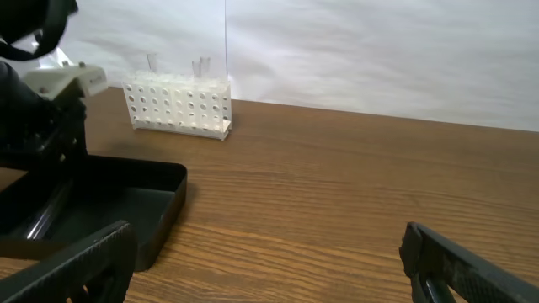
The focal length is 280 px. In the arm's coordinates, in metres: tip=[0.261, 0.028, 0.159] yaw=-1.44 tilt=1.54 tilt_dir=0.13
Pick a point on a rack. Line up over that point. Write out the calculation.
Rack: pixel (179, 103)
Going straight down, the gripper lands: below the picture
Error right in the picture ≈ -0.154 m
Error up in the picture ≈ 0.379 m
Picture right, in the arm's axes = (cos(yaw), sin(yaw)) = (cos(-1.44), sin(-1.44)) = (0.130, -0.991)
Picture up, in the arm's axes = (-sin(yaw), cos(yaw)) = (0.991, 0.130)
Move = error right × picture right + error up × picture up = -0.154 × (0.130, -0.991) + 0.379 × (0.991, 0.130) = (0.356, 0.202) m
New position = tip + move = (0.261, 0.028) + (0.356, 0.202) = (0.617, 0.230) m
Length of the move = √(0.356² + 0.202²) = 0.409 m
Already lined up (within 0.02 m)? 0.409 ≥ 0.02, so no
